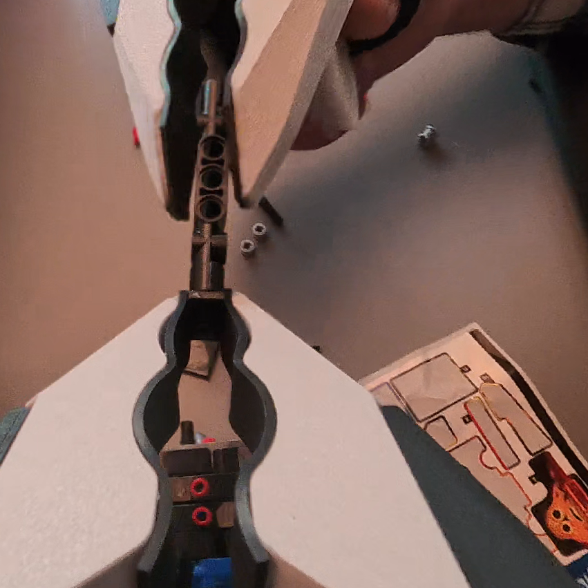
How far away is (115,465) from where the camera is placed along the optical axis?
7.7cm

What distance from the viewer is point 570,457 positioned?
0.858 feet

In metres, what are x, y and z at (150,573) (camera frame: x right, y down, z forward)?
(-0.018, 0.036, 0.065)

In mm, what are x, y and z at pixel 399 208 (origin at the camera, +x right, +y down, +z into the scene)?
(52, -42, 317)

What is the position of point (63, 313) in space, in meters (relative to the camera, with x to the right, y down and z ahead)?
(-0.124, 0.011, 0.280)

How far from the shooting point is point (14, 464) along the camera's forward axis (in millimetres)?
75

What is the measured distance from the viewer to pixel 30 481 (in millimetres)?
72

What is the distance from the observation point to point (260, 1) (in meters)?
0.145

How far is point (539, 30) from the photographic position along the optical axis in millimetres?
313

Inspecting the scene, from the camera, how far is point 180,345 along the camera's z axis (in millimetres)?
122

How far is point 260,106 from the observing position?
0.137 meters

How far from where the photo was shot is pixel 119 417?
0.087 m
